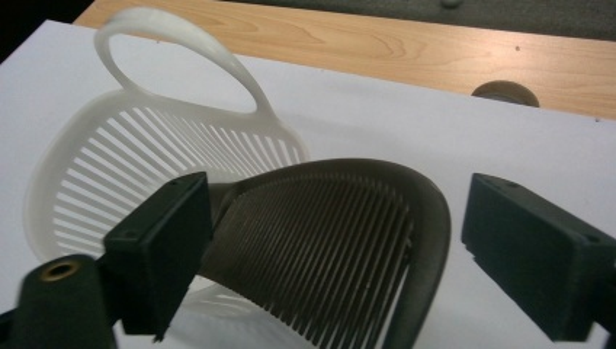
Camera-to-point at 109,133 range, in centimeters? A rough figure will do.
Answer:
19
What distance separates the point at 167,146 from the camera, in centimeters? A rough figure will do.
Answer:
21
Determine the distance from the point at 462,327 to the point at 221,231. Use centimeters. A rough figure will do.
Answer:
14
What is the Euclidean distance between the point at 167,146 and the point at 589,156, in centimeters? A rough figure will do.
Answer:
28
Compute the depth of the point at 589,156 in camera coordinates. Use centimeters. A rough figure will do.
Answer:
20
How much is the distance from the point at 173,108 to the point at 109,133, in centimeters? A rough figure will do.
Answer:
5
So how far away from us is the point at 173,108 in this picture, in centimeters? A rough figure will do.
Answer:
17
